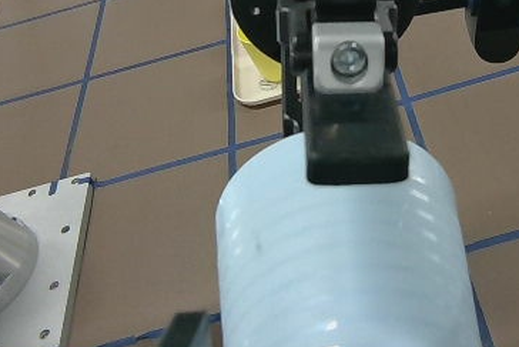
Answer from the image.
Query: how do i move the hand so it points straight at the cup seen at (344, 316), left/right and up/down
Measure in centimeters.
Result: left: 1.6 centimetres and up: 0.3 centimetres
